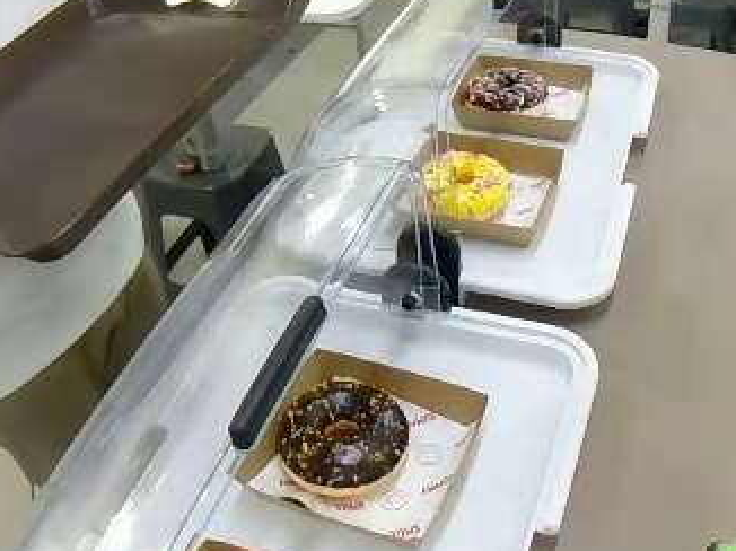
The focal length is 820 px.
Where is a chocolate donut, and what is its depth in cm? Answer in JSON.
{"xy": [344, 432], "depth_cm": 56.5}
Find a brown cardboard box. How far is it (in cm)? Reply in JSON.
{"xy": [448, 398], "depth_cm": 59.3}
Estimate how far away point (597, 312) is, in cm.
67.8
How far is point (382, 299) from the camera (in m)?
0.657
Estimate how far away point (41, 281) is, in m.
0.782
